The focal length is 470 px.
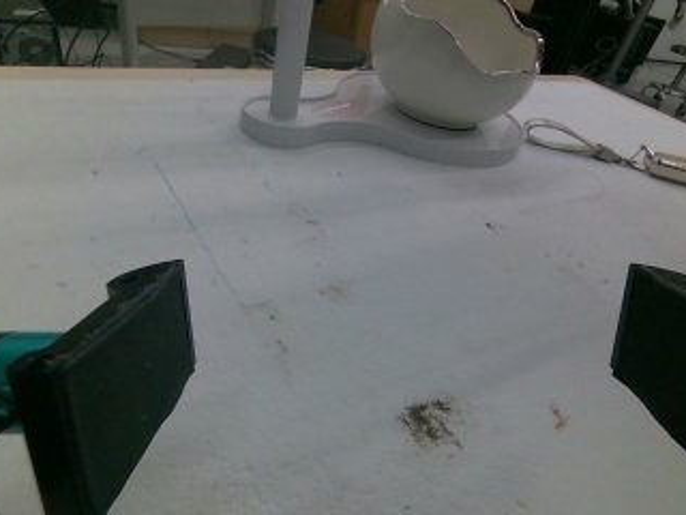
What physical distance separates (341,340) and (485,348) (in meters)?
0.065

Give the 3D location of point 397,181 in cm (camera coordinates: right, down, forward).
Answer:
(3.7, -5.1, 31.4)

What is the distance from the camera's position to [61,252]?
20.3 centimetres

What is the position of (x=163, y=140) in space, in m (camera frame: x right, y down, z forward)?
(-0.113, -0.074, 0.296)

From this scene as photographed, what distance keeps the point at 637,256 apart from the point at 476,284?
13.6 cm

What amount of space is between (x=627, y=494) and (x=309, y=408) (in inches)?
4.59

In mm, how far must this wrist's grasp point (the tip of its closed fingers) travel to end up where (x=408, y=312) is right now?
104

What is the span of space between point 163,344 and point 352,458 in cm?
9.6

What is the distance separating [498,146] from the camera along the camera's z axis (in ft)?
1.192

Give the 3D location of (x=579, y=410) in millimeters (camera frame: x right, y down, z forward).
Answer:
(97, 63, 187)

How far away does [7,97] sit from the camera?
0.303 metres

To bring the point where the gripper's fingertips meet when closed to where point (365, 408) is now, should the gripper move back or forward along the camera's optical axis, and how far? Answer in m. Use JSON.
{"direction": "forward", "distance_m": 0.056}

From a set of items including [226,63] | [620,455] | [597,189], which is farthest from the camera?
[226,63]

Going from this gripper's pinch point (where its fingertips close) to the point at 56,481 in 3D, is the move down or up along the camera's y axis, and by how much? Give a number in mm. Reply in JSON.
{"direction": "down", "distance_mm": 20}

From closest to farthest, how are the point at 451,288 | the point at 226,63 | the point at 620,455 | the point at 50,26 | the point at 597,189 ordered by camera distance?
1. the point at 620,455
2. the point at 451,288
3. the point at 597,189
4. the point at 50,26
5. the point at 226,63

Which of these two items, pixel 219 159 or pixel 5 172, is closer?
pixel 5 172

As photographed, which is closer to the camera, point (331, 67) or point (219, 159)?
point (219, 159)

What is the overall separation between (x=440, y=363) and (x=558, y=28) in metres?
3.538

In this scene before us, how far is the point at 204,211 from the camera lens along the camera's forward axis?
246mm

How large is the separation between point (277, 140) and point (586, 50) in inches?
145.47

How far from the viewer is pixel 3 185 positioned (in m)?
0.232

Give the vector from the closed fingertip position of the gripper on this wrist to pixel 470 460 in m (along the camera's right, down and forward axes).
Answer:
(0.032, 0.063, 0.048)

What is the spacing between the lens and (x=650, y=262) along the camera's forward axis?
293 mm

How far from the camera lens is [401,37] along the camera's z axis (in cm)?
32.7

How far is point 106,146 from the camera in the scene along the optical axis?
0.914ft

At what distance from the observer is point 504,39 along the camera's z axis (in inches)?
15.22

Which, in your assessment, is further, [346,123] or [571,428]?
[346,123]
